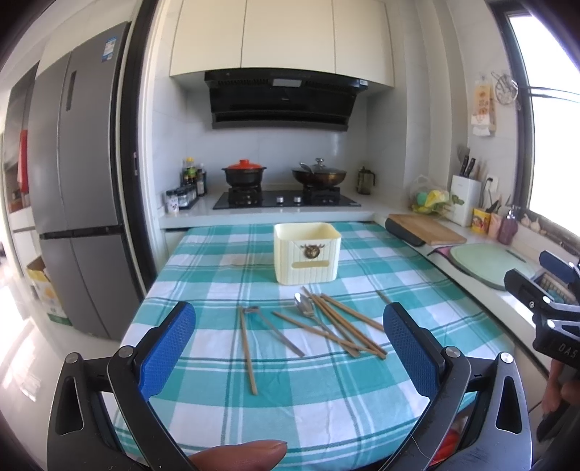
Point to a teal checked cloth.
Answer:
[225, 406]

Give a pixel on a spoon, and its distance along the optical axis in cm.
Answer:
(306,308), 46.2 cm

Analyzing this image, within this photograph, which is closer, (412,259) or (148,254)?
(412,259)

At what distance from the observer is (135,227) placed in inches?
32.12

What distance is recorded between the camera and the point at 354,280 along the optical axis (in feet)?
1.93

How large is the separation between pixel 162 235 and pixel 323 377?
917 millimetres

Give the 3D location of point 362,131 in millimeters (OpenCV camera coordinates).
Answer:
(541, -791, 1438)

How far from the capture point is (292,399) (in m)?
0.27

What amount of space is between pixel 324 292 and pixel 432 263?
0.44 m

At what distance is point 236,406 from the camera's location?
0.25m

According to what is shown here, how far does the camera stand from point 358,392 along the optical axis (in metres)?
0.28

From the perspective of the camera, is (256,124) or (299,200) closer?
(299,200)

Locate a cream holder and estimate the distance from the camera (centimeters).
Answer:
[307, 258], 54.3 centimeters

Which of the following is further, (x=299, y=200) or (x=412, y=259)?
(x=299, y=200)

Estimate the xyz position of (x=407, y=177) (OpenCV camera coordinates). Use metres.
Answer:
(0.665, -0.348, 1.092)

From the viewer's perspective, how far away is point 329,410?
0.820 ft

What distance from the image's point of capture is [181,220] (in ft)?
3.02

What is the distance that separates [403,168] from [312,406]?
1209 millimetres

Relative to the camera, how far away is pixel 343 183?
156.3 centimetres

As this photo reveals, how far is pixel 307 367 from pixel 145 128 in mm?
972
